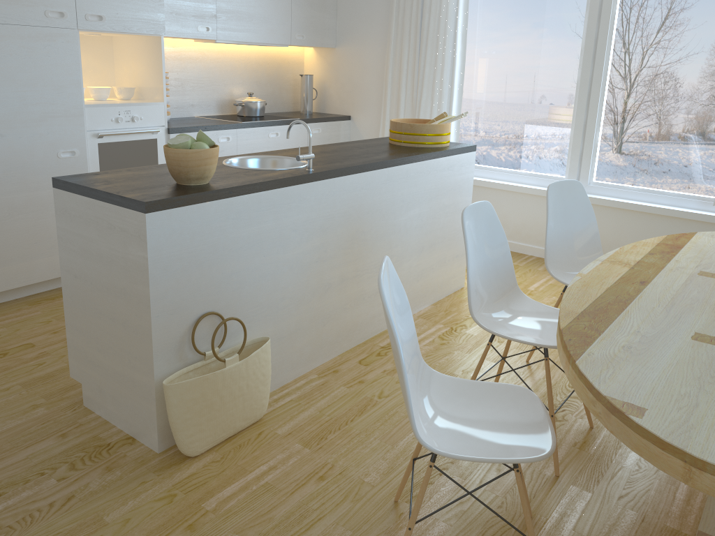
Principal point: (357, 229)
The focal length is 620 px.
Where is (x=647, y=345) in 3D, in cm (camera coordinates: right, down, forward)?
(76, 31, 163)

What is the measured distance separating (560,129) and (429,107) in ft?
3.49

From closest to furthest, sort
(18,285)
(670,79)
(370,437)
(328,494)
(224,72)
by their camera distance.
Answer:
(328,494) → (370,437) → (18,285) → (670,79) → (224,72)

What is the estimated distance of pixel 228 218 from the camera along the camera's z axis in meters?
2.34

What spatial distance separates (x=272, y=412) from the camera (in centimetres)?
258

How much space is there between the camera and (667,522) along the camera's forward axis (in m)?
2.03

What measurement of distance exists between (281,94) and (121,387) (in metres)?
3.92

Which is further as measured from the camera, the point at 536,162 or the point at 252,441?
the point at 536,162

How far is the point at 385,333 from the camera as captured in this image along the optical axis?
11.1ft

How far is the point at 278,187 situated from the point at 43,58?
186 centimetres

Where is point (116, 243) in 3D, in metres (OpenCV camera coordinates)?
(-0.85, 0.05, 2.19)

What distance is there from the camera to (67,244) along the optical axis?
94.6 inches

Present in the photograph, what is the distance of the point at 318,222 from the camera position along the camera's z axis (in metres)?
2.77

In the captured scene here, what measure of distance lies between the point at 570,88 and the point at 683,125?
82 centimetres

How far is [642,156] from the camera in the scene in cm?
436

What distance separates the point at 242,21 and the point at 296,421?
3.34 m

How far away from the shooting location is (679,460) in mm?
1187

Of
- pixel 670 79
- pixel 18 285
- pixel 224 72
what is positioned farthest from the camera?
pixel 224 72

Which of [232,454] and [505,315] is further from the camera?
[505,315]

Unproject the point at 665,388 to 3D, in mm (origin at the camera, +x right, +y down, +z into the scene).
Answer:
(700, 363, 1406)

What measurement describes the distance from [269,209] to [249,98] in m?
2.92

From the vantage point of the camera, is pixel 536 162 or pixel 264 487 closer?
pixel 264 487

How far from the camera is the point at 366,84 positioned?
5.56 m
